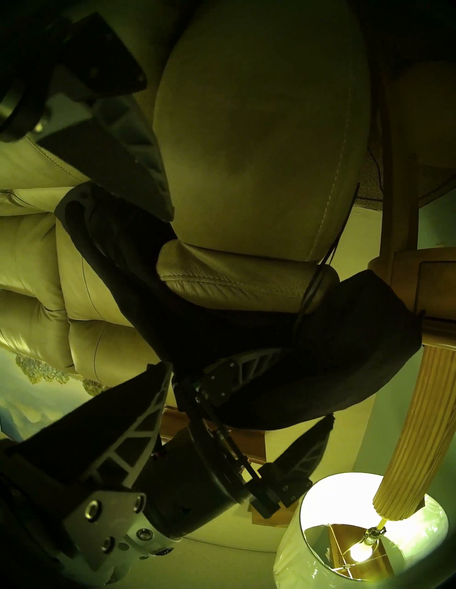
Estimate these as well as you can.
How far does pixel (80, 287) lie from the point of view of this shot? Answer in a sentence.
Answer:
The camera is separated from pixel (80, 287) by 27.4 inches.
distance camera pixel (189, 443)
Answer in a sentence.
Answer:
The picture puts pixel (189, 443) at a depth of 6.4 inches.
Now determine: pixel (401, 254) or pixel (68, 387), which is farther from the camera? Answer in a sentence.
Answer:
Comparing how far pixel (401, 254) and pixel (68, 387) are from the camera, the farther is pixel (68, 387).
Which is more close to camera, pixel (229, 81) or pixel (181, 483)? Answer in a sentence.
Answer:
Between pixel (229, 81) and pixel (181, 483), the one that comes first in depth is pixel (229, 81).
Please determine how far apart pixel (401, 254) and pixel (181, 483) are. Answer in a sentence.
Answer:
A string stretched from pixel (401, 254) to pixel (181, 483) would measure 15.9 inches.
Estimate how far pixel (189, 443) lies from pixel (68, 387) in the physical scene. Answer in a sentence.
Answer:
A straight line from pixel (68, 387) to pixel (189, 443) would be 64.2 inches long.
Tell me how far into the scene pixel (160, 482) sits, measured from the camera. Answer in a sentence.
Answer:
The range from the camera to pixel (160, 482) is 5.8 inches.
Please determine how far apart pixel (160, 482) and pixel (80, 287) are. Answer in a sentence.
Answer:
Taking depth into account, pixel (160, 482) and pixel (80, 287) are 28.5 inches apart.
